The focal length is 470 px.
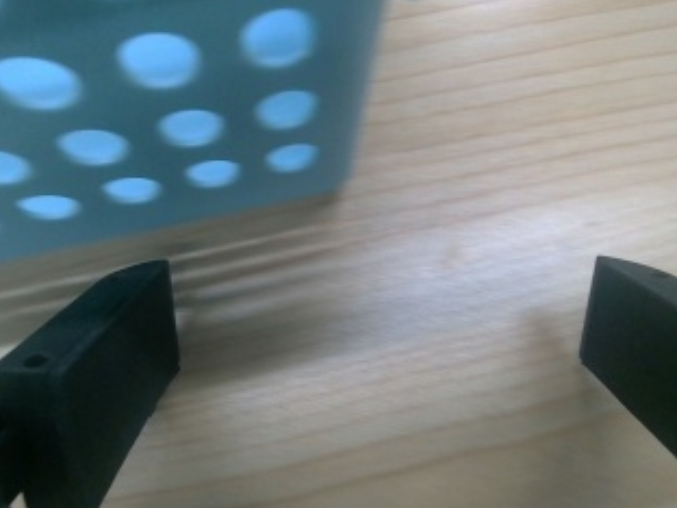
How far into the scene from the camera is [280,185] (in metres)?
0.108

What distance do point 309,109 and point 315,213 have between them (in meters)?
0.037

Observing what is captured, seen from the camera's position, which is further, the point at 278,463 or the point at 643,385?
the point at 278,463

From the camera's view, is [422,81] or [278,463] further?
[422,81]

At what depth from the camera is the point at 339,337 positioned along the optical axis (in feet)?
0.354

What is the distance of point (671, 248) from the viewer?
11.7 cm

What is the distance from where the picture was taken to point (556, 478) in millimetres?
101

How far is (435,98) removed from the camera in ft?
0.414

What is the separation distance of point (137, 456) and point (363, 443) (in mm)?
48

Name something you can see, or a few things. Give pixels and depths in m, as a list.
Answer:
- wooden table (521, 155): 0.122 m
- blue perforated basket (120, 111): 0.070 m

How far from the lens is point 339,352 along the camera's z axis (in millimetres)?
107

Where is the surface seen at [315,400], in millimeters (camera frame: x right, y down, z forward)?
(-5, 32, 104)

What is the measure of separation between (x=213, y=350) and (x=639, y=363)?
8.3 cm

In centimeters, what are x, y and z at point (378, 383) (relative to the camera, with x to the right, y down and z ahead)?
(0.9, 2.9, 10.5)

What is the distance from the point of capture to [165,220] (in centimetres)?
11.0

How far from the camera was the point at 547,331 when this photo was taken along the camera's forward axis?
110mm

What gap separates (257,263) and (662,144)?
111 mm

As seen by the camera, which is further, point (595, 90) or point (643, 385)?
point (595, 90)
